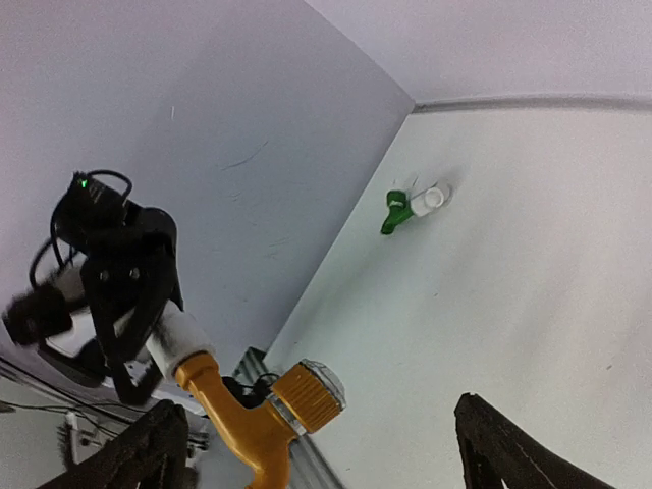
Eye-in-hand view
> What is the depth value of the white fitting at (177, 338)? Answer in mm. Digits only.
195
> What lateral offset do the fingertips have to make up to be aligned with the white fitting at (177, 338)? Answer in mm. Digits only. Use signs: + is right.
-87
